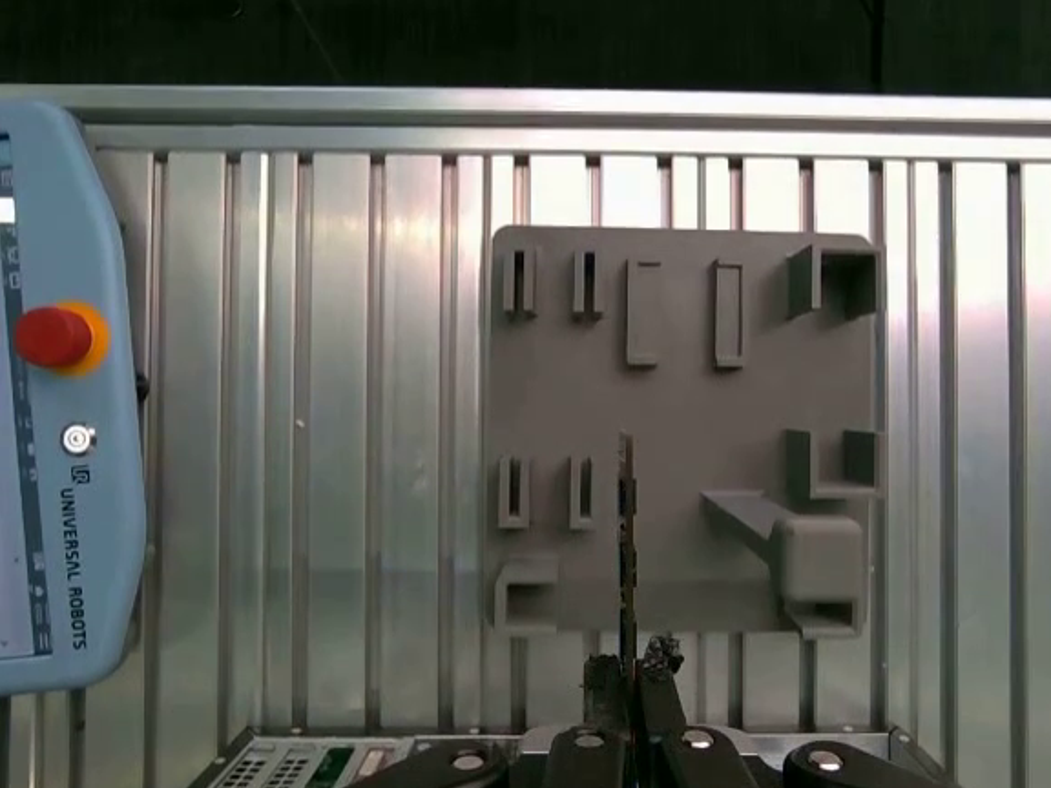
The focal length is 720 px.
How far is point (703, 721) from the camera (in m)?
0.393
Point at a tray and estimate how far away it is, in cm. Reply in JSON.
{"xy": [681, 433], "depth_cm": 39.1}
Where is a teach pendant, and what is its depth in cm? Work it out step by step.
Position in the image: (53, 394)
Edge pixels: (72, 115), (72, 690)
Span in pixels = 690 − 115 = 575 px
Physical span ≈ 28.7 cm
Depth = focal length × physical span ÷ span in pixels = 720 × 28.7 ÷ 575 = 35.9 cm
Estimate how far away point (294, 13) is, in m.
1.213
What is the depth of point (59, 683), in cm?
35.2
